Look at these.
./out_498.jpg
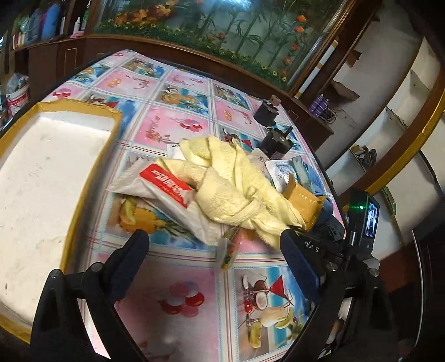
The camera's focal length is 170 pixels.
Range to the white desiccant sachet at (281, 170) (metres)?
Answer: 0.27 metres
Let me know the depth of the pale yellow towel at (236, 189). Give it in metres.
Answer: 0.20 metres
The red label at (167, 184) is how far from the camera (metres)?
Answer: 0.17 metres
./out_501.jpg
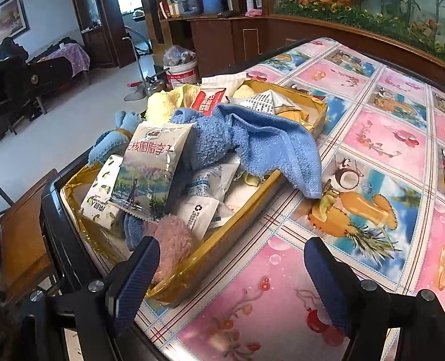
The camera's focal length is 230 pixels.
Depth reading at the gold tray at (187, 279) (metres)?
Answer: 0.15 metres
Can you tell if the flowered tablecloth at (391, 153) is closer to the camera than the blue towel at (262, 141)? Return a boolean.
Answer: false
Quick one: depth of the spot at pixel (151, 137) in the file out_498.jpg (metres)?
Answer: 0.26 metres
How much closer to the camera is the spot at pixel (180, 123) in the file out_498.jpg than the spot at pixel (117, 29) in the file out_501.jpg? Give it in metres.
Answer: 2.48 metres
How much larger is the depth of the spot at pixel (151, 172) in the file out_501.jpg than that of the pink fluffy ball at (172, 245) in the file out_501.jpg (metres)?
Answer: 0.03 metres
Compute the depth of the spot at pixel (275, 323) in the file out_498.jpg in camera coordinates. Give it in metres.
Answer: 0.15 metres
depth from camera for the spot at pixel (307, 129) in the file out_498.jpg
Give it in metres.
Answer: 1.39 metres
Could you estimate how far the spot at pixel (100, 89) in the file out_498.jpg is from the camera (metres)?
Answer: 0.28 metres
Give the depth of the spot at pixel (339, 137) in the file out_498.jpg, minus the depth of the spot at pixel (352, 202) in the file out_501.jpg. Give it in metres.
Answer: 1.13 metres
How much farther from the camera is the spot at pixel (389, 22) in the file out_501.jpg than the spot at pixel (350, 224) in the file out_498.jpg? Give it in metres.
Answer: 0.62 metres
